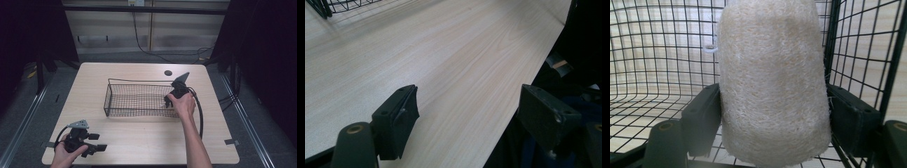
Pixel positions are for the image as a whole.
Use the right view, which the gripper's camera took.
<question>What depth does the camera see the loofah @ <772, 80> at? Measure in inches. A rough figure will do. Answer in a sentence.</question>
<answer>Relative to the camera, the loofah @ <772, 80> sits at a depth of 3 in.</answer>
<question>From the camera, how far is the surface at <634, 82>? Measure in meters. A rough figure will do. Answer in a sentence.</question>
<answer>The surface at <634, 82> has a depth from the camera of 0.17 m.</answer>
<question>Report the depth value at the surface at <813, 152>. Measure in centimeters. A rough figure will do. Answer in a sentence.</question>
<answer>The z-distance from the camera to the surface at <813, 152> is 8 cm.</answer>
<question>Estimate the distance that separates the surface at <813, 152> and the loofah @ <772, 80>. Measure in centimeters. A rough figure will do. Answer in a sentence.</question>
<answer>The real-world distance between the surface at <813, 152> and the loofah @ <772, 80> is approximately 4 cm.</answer>
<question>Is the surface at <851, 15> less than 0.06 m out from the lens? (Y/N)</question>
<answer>N.</answer>
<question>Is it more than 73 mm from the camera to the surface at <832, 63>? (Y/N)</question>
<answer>Y.</answer>
